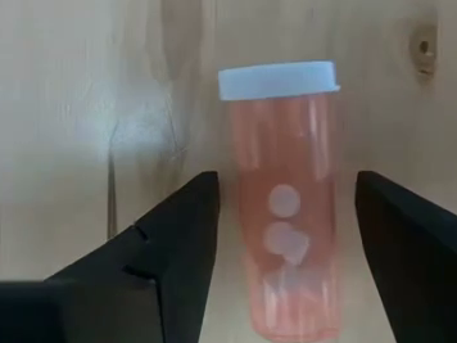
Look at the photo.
- For alignment with the pinkish-orange medicine bottle near [277, 95], how should the TCP move across and up or down in its own frame? (Unit: cm)
= left: 0.5 and up: 2.6
- How far off are the gripper fingertips from the white cap near [298, 79]? (Unit: cm)
= 3.0
- Let me know the depth of the pinkish-orange medicine bottle near [277, 95]. (Unit: cm)
= 10.1
